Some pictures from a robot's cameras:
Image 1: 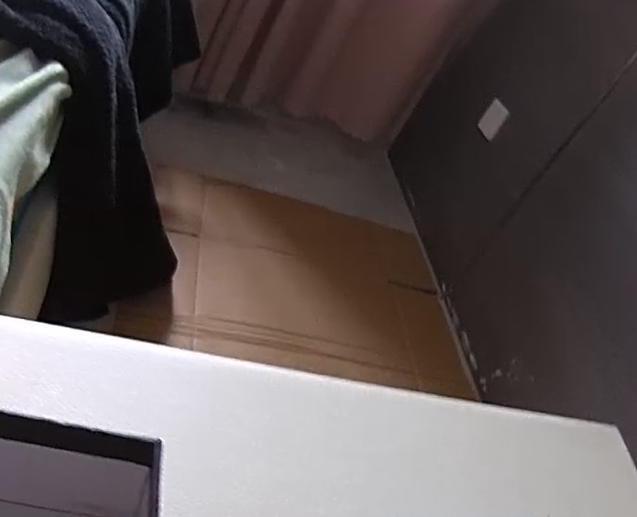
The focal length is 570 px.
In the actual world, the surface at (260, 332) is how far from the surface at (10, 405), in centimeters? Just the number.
75
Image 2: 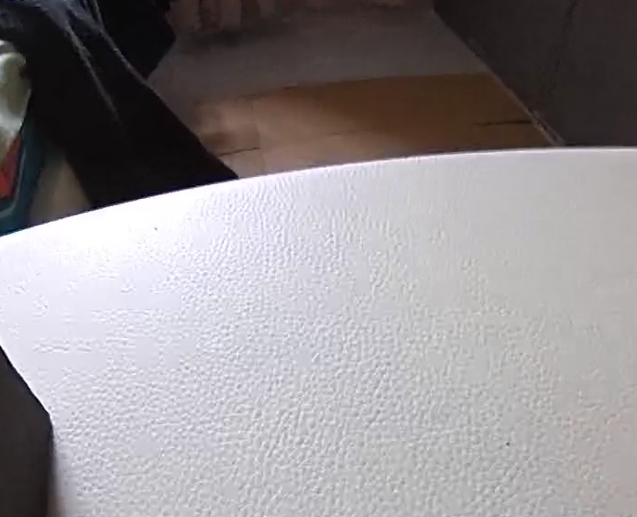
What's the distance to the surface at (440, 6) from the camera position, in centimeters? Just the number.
150
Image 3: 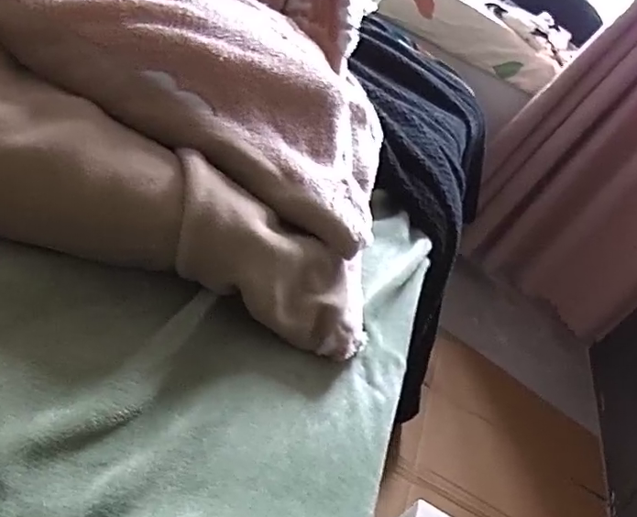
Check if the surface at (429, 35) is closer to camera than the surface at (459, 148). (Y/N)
N.
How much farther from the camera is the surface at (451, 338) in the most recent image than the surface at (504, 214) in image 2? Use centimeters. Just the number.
113
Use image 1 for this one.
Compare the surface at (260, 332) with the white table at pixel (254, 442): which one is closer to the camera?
white table at pixel (254, 442)
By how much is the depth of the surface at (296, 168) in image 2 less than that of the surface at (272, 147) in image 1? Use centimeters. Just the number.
52
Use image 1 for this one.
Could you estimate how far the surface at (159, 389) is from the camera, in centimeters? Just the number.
25
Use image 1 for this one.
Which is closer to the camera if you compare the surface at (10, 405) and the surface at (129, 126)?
surface at (10, 405)
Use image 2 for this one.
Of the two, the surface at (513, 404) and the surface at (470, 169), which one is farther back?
surface at (470, 169)
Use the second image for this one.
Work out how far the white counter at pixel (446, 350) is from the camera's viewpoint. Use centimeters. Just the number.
16
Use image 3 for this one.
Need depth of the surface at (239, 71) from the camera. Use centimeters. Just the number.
37
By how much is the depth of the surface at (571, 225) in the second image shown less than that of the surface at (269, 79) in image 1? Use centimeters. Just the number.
131
